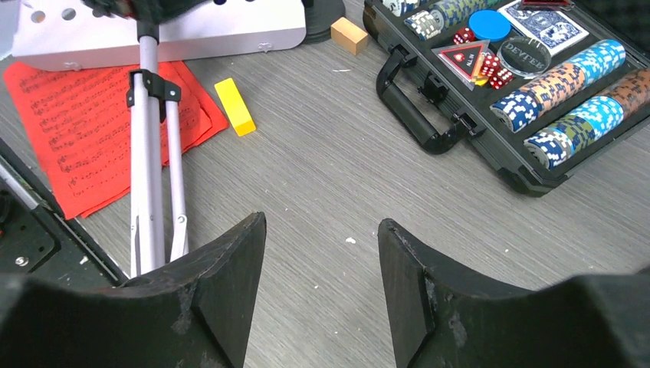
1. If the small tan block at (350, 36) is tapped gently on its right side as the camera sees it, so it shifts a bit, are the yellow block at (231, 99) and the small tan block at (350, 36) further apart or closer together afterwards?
Closer together
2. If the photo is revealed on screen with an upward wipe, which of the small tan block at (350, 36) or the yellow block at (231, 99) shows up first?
The yellow block
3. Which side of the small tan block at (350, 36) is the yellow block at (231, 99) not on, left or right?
Right
